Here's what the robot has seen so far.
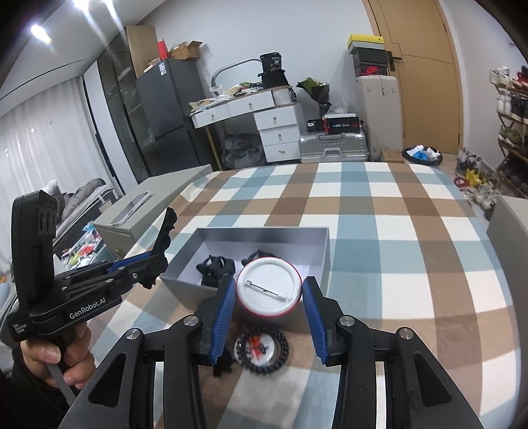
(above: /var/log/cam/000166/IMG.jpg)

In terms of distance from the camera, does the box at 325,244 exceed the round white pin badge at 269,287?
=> yes
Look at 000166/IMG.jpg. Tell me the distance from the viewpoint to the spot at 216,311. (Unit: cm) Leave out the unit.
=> 8.3
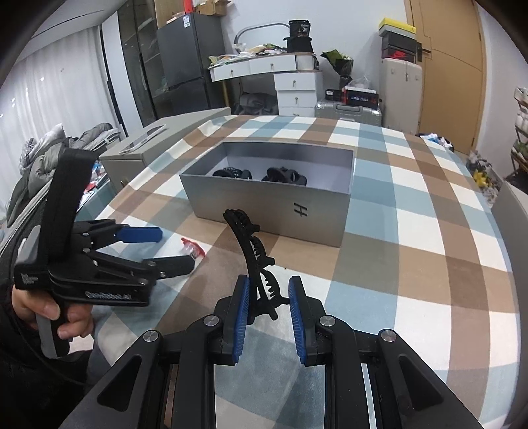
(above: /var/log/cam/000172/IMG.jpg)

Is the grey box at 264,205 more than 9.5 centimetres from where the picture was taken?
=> yes
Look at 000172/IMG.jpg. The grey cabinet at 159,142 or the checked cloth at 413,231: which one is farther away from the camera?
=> grey cabinet
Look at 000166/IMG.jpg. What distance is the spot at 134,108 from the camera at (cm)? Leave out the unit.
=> 170.8
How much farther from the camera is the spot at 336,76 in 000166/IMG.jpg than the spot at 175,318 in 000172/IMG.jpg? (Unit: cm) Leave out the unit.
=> 127.4
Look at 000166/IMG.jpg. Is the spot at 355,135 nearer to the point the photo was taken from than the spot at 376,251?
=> no
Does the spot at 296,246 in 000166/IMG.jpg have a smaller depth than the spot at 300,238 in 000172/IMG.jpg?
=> no
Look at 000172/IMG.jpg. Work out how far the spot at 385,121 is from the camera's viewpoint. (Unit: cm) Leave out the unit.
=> 119.6
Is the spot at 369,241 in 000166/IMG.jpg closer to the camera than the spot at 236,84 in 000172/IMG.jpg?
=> yes
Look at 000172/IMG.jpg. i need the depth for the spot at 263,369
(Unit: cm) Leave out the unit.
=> 12.3
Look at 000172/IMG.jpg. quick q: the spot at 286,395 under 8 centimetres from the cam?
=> no
